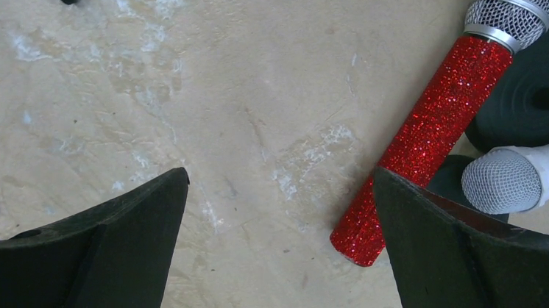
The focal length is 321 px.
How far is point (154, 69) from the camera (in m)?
0.223
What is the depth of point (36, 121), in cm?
22.0
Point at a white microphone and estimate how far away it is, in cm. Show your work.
Location: (516, 176)
Edge pixels: (523, 147), (531, 209)
Size in the image = √((531 − 523)² + (209 − 147)²) = 63 px
Physical size ≈ 4.3 cm
Depth = focal length × physical size / size in the image = 321 × 4.3 / 63 = 21.9 cm
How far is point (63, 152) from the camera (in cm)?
22.8
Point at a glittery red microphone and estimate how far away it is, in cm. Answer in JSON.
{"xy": [434, 131], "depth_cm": 22.5}
